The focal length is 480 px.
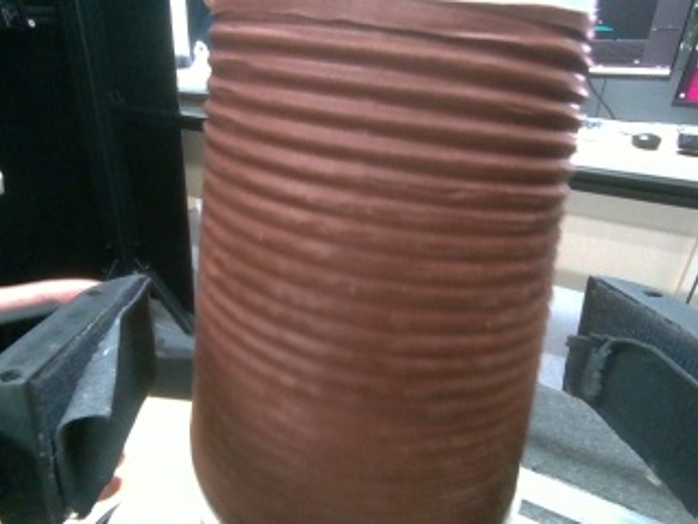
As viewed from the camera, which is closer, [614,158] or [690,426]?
[690,426]

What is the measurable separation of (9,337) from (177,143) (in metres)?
1.238

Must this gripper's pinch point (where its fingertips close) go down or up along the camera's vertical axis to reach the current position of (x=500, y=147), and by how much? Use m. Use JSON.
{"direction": "up", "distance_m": 0.018}

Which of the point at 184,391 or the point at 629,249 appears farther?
the point at 629,249

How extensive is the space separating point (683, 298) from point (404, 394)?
5.034ft

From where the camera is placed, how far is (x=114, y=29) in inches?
45.29

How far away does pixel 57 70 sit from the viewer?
1.131 m

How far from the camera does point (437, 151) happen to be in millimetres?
47

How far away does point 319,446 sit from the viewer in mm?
63

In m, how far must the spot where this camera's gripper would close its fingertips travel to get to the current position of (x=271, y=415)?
0.054

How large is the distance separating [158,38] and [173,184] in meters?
0.384

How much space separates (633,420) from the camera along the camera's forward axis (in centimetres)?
7.8

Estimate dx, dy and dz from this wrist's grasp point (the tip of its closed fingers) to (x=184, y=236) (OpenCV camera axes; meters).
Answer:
(-0.502, -0.083, 1.299)

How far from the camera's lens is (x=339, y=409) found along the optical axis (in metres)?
0.059

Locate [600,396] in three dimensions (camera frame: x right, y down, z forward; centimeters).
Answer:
(4.3, 2.3, 8.5)

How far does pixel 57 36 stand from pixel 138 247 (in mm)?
599

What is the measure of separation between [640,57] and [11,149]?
66.72 inches

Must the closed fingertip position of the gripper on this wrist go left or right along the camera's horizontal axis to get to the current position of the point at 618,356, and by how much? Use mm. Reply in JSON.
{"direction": "right", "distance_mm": 42}

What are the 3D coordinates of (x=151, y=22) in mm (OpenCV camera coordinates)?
(-492, -595, 1145)

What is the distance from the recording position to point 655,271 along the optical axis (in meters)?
1.344

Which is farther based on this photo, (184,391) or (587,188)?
(587,188)

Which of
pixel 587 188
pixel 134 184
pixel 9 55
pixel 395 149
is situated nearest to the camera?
pixel 395 149

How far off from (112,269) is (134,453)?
1.047 m

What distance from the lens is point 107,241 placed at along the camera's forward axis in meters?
1.344

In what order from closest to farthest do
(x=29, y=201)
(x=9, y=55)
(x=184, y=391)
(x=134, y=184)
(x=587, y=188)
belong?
(x=184, y=391)
(x=587, y=188)
(x=9, y=55)
(x=29, y=201)
(x=134, y=184)

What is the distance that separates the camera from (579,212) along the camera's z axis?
4.524ft

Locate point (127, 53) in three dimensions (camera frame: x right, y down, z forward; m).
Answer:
(-0.569, -0.536, 1.177)
